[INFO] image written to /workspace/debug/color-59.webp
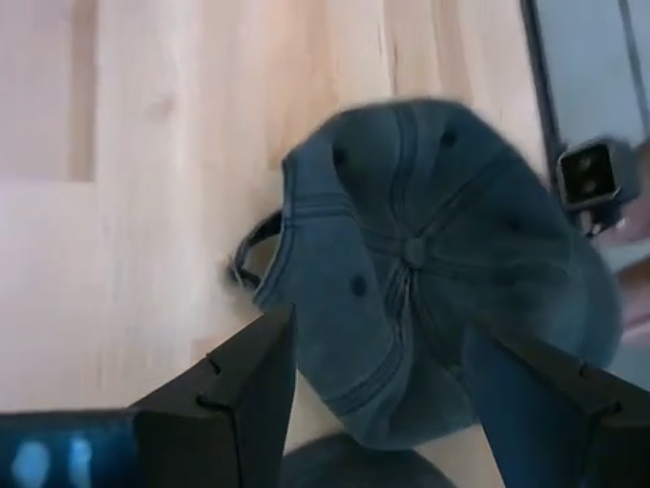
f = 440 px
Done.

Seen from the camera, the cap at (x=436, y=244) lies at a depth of twenty-six centimetres.
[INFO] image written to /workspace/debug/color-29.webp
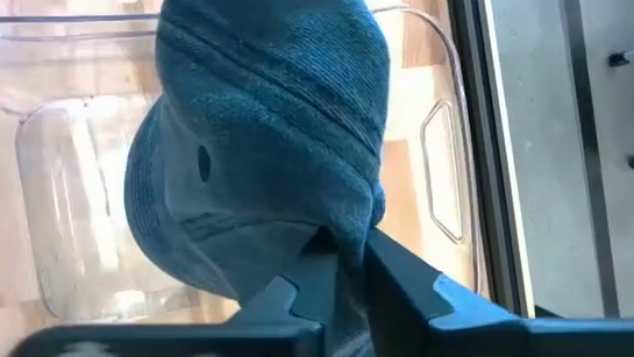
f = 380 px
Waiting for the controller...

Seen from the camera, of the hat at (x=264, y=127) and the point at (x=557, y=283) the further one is the point at (x=557, y=283).
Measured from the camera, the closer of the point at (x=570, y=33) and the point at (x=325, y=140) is the point at (x=325, y=140).
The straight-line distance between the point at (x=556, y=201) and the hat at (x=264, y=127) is one hundred fifty centimetres.
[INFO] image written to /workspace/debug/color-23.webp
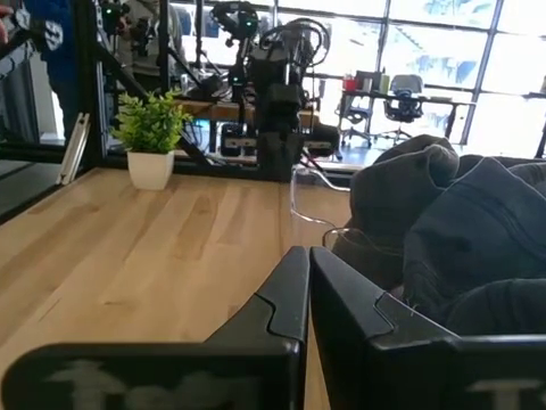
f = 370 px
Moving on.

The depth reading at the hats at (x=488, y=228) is twenty-five centimetres.
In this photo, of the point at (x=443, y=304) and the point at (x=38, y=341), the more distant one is the point at (x=38, y=341).
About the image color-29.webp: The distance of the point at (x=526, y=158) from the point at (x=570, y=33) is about fifty centimetres.
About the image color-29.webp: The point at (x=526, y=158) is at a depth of one hundred twenty-nine centimetres.
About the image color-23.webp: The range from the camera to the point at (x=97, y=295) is thirty-eight centimetres.
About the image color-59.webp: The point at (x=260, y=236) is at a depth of twenty-four centimetres.
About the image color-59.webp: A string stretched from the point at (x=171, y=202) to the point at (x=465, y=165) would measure seventeen centimetres.
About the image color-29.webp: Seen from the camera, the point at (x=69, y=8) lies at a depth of twenty-four centimetres.
